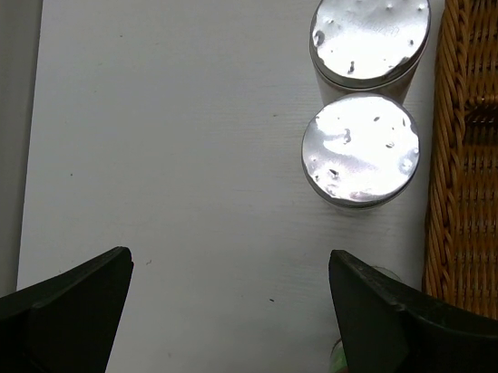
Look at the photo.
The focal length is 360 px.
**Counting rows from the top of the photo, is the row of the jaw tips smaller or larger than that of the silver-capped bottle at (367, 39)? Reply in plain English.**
The row number is larger for the jaw tips.

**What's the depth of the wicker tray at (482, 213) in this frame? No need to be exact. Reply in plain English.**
Approximately 11 inches.

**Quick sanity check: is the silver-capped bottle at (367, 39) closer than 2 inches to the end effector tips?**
no

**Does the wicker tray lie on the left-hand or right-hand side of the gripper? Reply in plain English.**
Right, I think.

